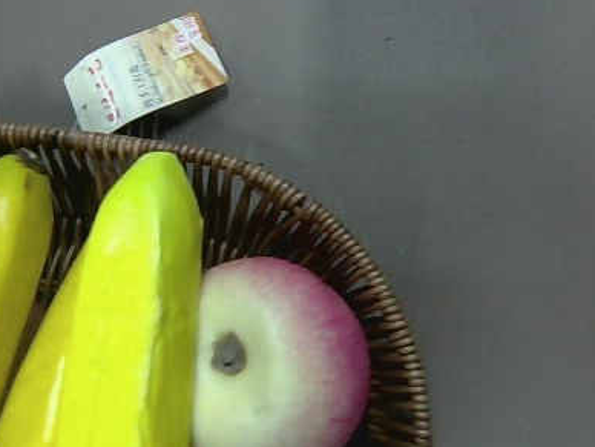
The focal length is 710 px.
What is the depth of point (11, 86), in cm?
34.0
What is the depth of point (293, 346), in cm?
23.5
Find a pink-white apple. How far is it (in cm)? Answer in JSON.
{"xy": [281, 375], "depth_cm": 23.3}
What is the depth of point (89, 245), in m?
0.231
